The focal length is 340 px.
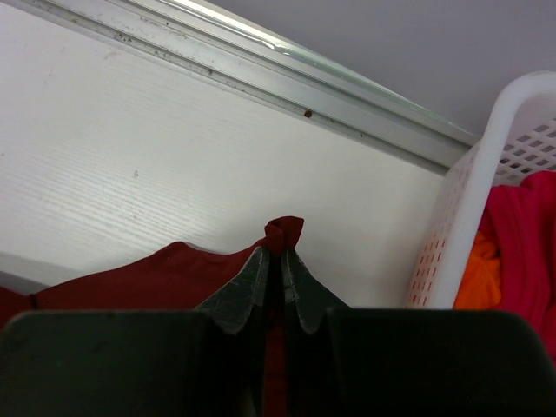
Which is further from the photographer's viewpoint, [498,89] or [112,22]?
[112,22]

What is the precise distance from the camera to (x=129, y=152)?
27.0 centimetres

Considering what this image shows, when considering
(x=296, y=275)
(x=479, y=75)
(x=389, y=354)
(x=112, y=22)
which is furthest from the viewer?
(x=112, y=22)

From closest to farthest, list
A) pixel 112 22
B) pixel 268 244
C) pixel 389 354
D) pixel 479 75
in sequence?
pixel 389 354 → pixel 268 244 → pixel 479 75 → pixel 112 22

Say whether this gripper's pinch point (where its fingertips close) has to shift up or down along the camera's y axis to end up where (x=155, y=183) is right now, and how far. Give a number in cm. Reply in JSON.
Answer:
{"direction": "up", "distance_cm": 3.9}

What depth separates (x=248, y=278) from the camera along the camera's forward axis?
0.105m

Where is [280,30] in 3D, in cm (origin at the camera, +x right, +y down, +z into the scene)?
(0.5, -15.7, 30.3)

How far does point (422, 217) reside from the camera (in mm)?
299

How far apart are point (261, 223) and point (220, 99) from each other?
109 mm

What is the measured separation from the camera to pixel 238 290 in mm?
94

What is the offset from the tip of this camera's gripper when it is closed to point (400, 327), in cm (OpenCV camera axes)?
(1.2, -0.9, -11.6)

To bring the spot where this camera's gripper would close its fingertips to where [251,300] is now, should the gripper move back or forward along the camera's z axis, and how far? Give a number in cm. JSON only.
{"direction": "back", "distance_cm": 6.0}

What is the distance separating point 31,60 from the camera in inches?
10.47

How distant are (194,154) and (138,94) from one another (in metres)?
0.066

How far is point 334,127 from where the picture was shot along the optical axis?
1.048 ft

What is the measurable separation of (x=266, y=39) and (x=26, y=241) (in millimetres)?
260

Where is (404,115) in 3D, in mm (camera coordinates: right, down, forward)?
(123, -87, 325)

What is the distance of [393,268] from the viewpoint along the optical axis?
0.289m

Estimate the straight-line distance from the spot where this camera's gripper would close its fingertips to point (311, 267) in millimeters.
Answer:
137

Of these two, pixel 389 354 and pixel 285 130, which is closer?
pixel 389 354

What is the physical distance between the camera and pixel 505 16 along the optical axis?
0.192 metres

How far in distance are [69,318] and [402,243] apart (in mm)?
290

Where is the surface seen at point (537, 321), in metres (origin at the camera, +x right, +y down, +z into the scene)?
(0.188, 0.082, 0.242)

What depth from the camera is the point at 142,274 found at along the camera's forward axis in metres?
0.258

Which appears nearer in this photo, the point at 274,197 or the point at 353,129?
the point at 274,197

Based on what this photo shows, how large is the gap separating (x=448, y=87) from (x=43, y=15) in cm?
33.3

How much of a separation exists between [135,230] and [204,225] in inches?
2.07
